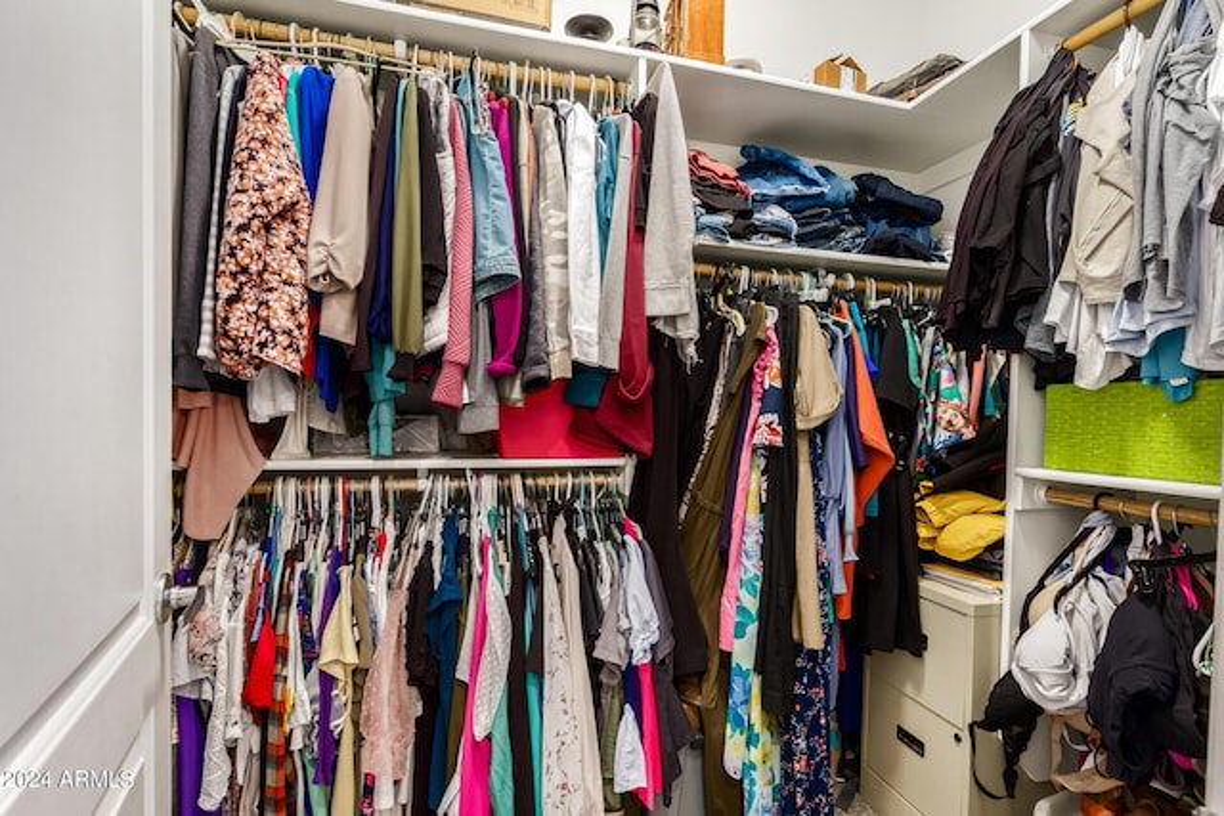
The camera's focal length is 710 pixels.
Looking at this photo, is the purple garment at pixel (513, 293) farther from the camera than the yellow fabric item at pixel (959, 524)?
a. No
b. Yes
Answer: a
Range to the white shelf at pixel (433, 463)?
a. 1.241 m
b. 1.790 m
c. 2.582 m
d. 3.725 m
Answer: b
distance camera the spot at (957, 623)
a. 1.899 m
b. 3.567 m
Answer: a
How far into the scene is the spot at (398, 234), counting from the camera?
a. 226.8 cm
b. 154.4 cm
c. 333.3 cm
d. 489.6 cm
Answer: b
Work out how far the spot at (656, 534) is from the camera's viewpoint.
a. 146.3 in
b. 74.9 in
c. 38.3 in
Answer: b
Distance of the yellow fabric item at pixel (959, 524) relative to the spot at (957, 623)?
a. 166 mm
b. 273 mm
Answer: b
